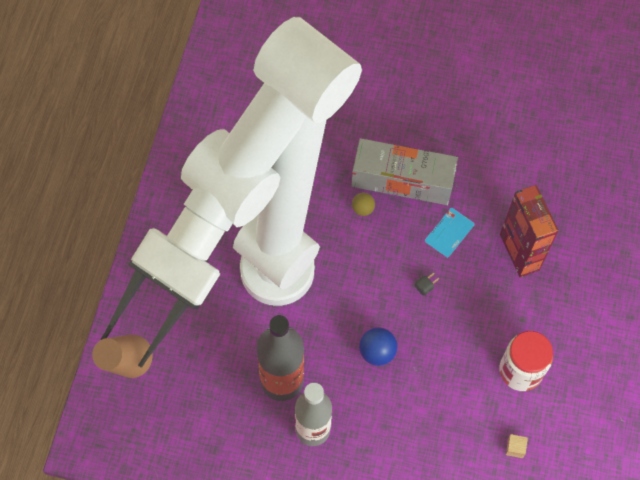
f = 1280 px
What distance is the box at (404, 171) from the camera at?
Approx. 2.3m

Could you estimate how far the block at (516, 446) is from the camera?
Approx. 2.2m

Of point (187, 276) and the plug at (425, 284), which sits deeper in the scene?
The plug at (425, 284)

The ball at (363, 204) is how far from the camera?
Approx. 2.3m

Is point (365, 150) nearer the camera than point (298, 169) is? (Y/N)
N

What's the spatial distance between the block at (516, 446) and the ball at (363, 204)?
Approx. 0.5m

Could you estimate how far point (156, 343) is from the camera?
Approx. 1.9m

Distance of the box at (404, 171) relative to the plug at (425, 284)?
Approx. 0.2m

